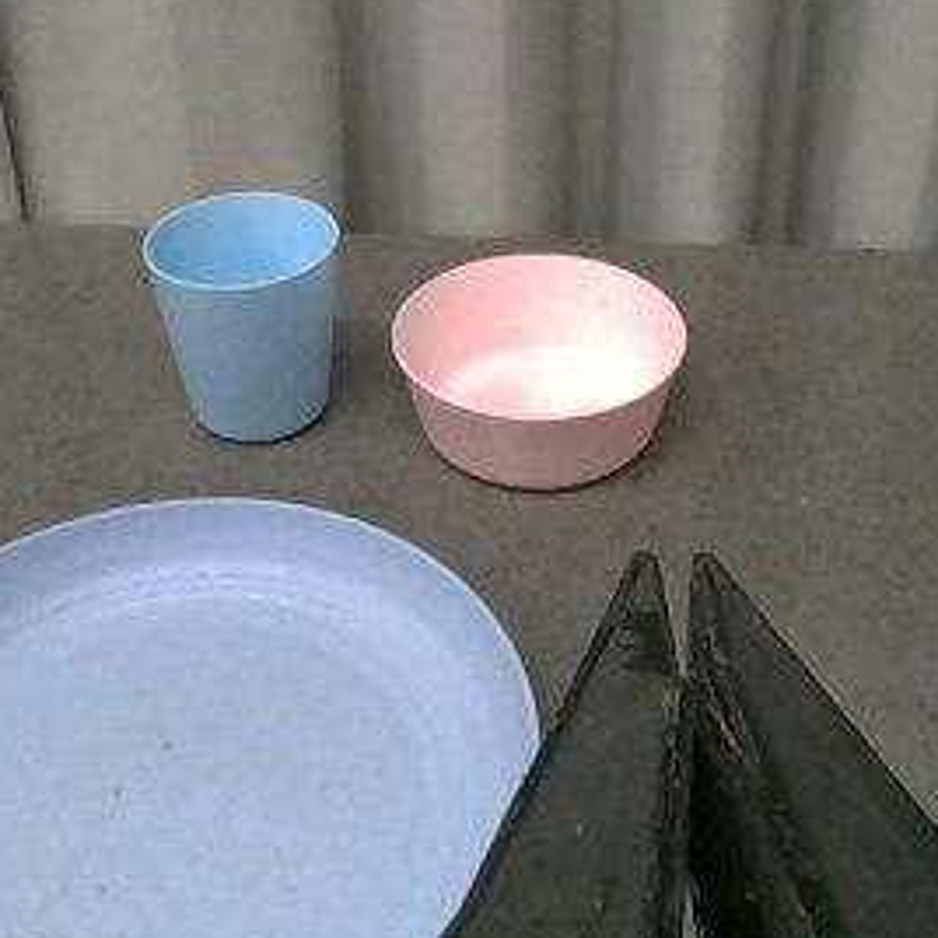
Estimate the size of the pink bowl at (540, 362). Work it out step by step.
Real span ~ 11.1 cm
Edges: (404, 371), (673, 371)
Span in the image = 673 - 404 = 269 px
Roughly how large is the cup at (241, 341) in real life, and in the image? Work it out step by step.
Real span ~ 10.4 cm
Edges: (241, 194), (241, 439)
Span in the image = 439 - 194 = 245 px
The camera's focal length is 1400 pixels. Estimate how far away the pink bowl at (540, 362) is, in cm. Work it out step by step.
Distance from the camera = focal length * real span / span in the image = 1400 * 11.1 / 269 = 57.8 cm
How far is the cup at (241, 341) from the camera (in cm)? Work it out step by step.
Distance from the camera = focal length * real span / span in the image = 1400 * 10.4 / 245 = 59.4 cm
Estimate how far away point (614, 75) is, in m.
0.713
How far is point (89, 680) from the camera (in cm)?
45.4
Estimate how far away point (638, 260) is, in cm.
71.4
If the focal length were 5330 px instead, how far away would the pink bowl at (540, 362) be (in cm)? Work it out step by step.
Distance from the camera = focal length * real span / span in the image = 5330 * 11.1 / 269 = 219.9 cm
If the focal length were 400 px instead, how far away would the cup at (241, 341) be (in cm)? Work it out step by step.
Distance from the camera = focal length * real span / span in the image = 400 * 10.4 / 245 = 17.0 cm
